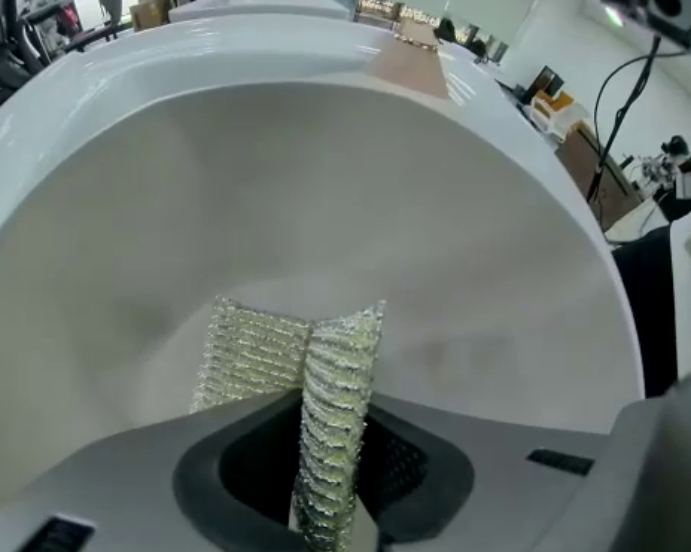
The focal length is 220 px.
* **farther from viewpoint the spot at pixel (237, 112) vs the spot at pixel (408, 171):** The spot at pixel (408, 171)
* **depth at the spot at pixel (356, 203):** 12.1 cm
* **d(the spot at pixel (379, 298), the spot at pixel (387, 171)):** 7.0 cm
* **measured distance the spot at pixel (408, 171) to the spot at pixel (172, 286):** 14.7 cm
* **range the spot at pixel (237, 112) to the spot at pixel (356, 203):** 7.7 cm
